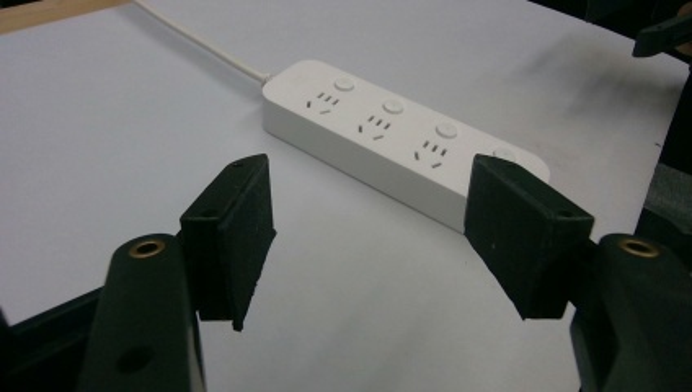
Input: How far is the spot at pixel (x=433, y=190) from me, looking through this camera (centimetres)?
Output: ~22.1 centimetres
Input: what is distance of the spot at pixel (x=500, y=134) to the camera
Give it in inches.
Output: ~12.0 inches
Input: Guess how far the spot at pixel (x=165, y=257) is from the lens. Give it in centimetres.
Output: ~7.0 centimetres
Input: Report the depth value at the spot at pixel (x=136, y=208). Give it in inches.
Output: ~8.6 inches
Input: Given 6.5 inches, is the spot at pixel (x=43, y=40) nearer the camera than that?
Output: nope
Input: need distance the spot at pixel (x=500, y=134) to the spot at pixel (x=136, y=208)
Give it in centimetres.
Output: ~28.2 centimetres
